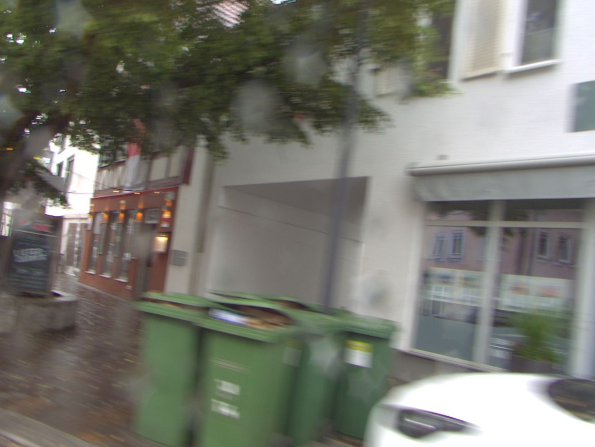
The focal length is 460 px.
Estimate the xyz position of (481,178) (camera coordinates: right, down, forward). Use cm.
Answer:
(249, -57, 671)

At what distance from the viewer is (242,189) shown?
1073cm

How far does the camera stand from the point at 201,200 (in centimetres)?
1129

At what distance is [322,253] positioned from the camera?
43.1ft

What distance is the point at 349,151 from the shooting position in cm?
492

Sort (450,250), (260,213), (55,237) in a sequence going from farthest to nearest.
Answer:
(260,213), (450,250), (55,237)

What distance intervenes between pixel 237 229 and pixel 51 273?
4.74 meters

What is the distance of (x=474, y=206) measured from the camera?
7.85 metres

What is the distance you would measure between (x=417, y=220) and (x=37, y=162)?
6.31 meters

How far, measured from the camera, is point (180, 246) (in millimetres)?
10880

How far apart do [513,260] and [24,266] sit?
1160cm

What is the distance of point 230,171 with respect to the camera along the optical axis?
10.6 metres

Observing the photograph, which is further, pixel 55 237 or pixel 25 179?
pixel 25 179

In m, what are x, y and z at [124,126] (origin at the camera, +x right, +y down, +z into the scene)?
(-2.55, -1.38, 6.73)

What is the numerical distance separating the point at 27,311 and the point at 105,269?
319 inches

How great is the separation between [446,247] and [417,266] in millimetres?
2531

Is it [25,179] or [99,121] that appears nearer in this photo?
[99,121]

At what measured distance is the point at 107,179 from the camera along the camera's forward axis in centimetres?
1474

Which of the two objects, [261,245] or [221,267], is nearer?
[221,267]

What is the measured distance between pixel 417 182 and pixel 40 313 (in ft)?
19.3

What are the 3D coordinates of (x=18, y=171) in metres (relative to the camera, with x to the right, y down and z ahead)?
(-4.51, -0.82, 7.16)

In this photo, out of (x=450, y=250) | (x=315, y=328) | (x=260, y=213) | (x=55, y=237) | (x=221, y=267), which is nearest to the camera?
(x=315, y=328)

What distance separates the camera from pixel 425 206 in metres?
7.49
